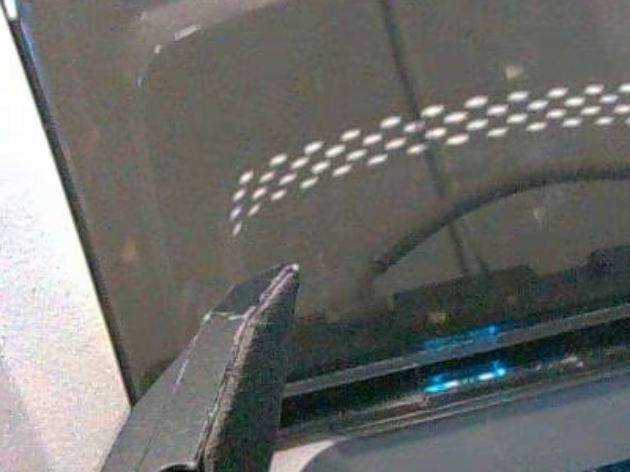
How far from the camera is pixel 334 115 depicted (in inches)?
13.63

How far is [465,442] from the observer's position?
37.3 cm

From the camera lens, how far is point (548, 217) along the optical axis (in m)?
0.37

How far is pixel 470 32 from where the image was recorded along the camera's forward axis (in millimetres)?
330

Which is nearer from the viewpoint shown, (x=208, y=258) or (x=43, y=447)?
(x=208, y=258)

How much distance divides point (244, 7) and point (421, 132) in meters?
0.11

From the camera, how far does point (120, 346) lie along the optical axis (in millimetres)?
387

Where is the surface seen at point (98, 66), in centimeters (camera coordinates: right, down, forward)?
(-10.7, -8.5, 33.0)

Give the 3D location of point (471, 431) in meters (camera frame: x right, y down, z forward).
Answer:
(0.092, 0.114, 0.371)

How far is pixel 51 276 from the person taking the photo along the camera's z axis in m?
0.52

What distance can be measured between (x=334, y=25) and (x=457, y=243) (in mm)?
142

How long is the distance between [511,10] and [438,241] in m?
0.14

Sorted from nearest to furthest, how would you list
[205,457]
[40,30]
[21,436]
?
[205,457] < [40,30] < [21,436]

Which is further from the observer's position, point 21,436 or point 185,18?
point 21,436

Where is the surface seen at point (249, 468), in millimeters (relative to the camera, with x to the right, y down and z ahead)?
(-8, 30, 85)

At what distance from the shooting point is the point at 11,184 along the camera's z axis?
50.4 centimetres

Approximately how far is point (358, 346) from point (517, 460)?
0.12 m

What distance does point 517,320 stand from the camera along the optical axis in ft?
1.26

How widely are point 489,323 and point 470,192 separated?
3.28 inches

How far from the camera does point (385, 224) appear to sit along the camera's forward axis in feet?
1.21

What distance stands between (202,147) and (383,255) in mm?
118

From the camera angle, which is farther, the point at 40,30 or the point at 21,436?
the point at 21,436

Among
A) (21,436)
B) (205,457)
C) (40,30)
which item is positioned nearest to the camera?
(205,457)
